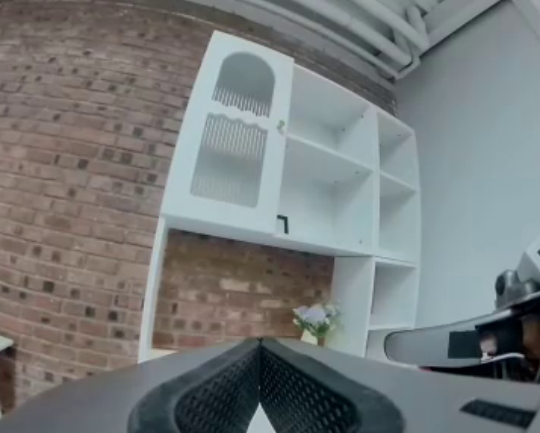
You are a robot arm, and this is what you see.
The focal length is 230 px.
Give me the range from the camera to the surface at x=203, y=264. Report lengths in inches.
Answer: 32.4
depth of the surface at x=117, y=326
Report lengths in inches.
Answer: 26.2
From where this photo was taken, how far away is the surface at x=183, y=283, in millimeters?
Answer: 783
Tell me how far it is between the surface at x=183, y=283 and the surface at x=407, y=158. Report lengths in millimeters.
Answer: 1154
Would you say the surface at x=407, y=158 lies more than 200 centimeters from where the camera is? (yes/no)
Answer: no
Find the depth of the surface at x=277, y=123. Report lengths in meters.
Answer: 0.670
